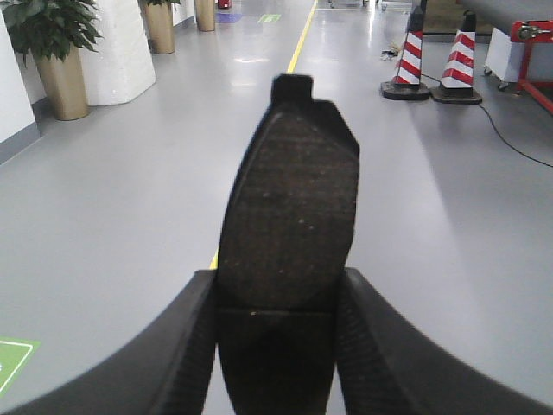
[INFO] farther object (the point at [458, 107] | the point at [508, 252]): the point at [458, 107]
[INFO] further back: the point at [484, 226] or the point at [47, 106]: the point at [47, 106]
[INFO] farther from camera (the point at [159, 82] vs the point at [294, 220]): the point at [159, 82]
[INFO] distance from camera to the point at [530, 92]: 317 centimetres
